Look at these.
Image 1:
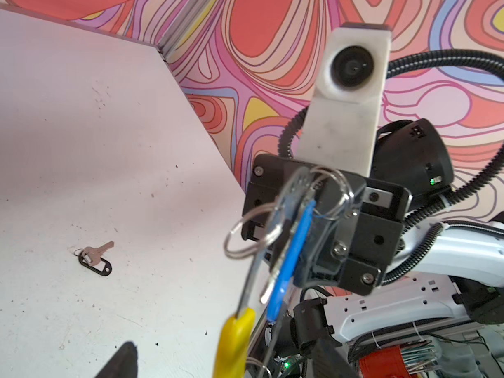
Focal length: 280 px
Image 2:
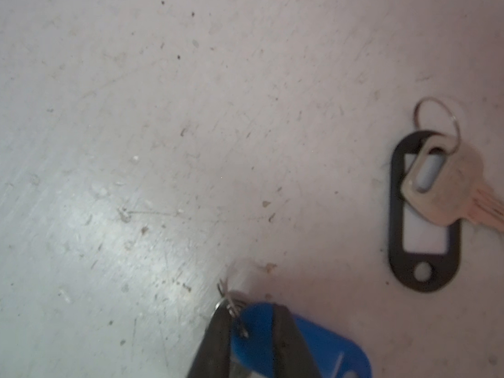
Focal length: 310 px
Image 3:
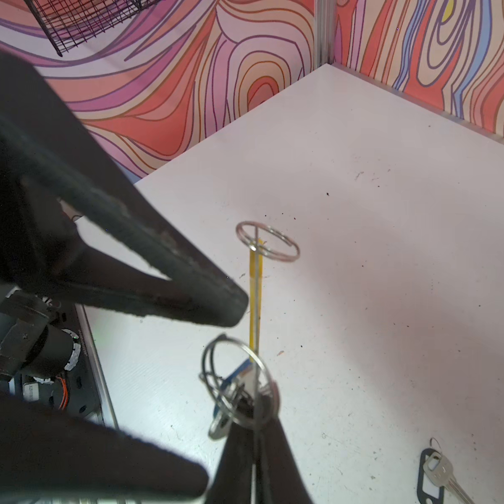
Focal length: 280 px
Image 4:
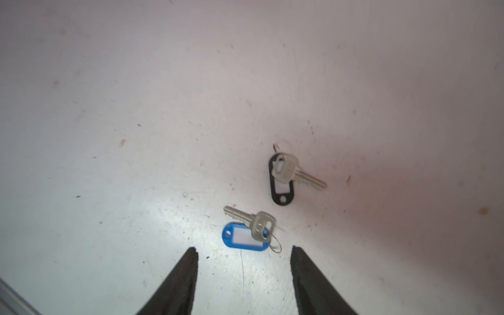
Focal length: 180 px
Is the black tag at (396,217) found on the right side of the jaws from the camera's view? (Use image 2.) yes
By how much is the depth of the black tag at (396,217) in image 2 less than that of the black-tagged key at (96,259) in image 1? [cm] 29.2
